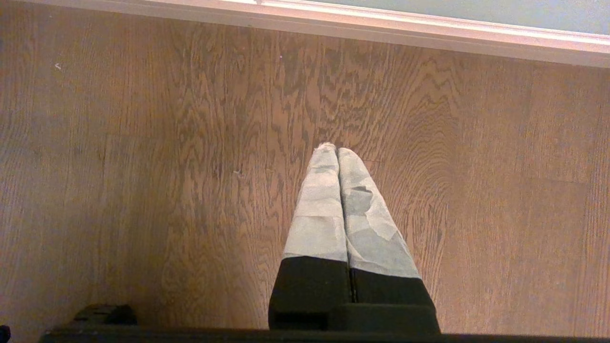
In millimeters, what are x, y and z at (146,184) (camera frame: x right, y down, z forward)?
(-302, 21, 575)

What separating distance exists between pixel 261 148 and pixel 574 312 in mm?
708

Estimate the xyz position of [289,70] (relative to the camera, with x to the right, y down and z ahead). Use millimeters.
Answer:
(-30, -192, 571)

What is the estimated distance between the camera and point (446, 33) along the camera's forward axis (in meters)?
0.508

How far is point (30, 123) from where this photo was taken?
1.852 ft

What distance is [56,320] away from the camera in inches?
22.76

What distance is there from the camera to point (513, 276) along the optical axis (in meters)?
0.600

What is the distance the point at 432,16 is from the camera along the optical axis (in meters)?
0.475

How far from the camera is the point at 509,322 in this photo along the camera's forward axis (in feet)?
1.984

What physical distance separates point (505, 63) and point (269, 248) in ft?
1.887

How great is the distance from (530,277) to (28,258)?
0.980 meters

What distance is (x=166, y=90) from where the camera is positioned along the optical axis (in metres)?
0.568

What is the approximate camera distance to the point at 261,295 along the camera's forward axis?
588mm

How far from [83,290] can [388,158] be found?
63.9cm

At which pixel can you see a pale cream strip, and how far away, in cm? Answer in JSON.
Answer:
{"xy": [381, 28], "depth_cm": 51.9}
